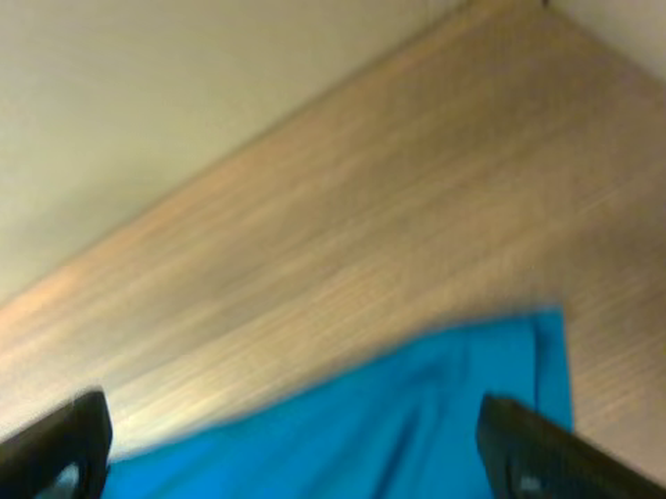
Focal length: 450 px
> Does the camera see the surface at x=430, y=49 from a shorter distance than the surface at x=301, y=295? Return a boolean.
False
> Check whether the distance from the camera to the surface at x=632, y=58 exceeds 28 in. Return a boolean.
False
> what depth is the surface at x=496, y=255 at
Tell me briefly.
In camera coordinates, the surface at x=496, y=255 has a depth of 11.4 in.
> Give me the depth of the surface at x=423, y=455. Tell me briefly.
Measured from the camera, the surface at x=423, y=455 is 10.0 in away.
